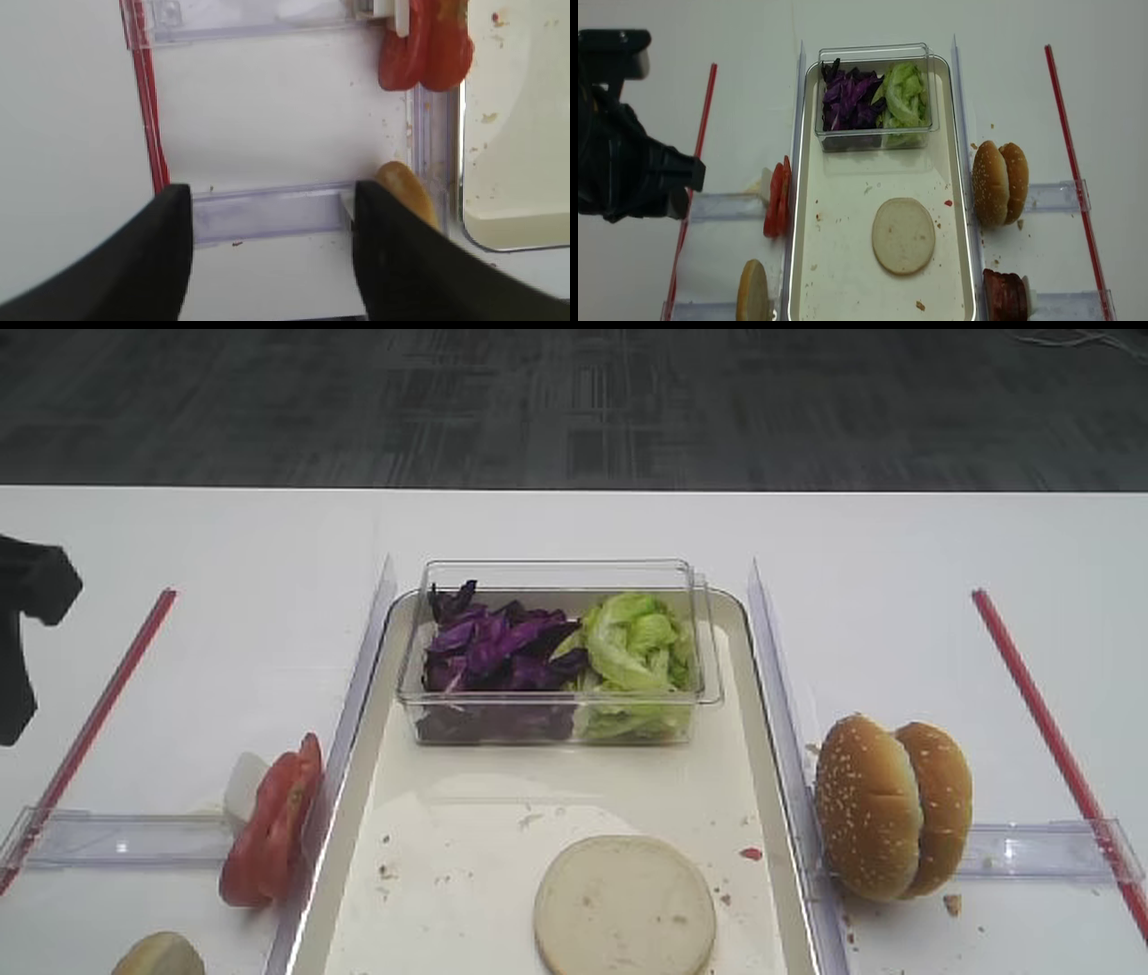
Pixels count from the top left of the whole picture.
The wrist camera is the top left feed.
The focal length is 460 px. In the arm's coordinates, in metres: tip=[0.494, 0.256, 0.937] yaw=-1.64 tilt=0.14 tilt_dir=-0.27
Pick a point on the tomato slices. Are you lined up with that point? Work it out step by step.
Tomato slices: pixel (431, 0)
Where the gripper would land: (261, 90)
Gap right in the image ~ 0.081 m
Gap up in the image ~ 0.054 m
Image right, in the arm's axes = (cos(yaw), sin(yaw)) = (cos(-1.64), sin(-1.64)) = (-0.069, -0.998)
Image up, in the arm's axes = (-sin(yaw), cos(yaw)) = (0.998, -0.069)
Move = gap right * image right + gap up * image up = 0.081 * (-0.069, -0.998) + 0.054 * (0.998, -0.069) = (0.048, -0.085) m
Target = tip + move = (0.494, 0.256) + (0.048, -0.085) = (0.542, 0.171) m
Length of the move = sqrt(0.048**2 + (-0.085)**2) = 0.098 m
Lined up (within 0.02 m)? 0.098 >= 0.02, so no
